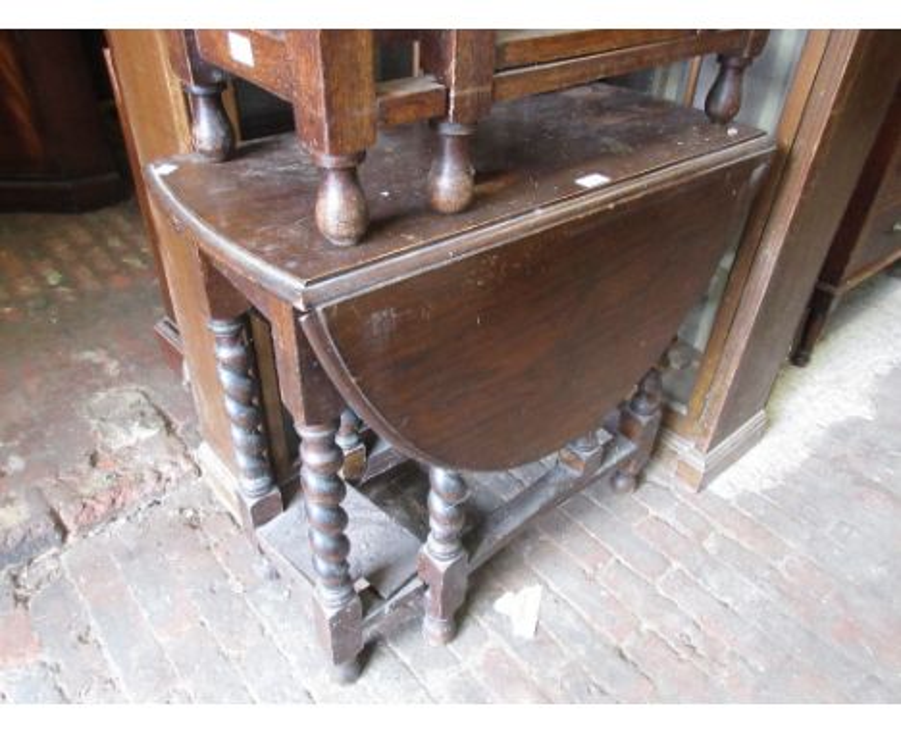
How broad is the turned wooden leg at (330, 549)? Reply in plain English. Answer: That'd be about 6 centimetres.
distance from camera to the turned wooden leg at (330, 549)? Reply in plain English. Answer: About 187 centimetres from the camera.
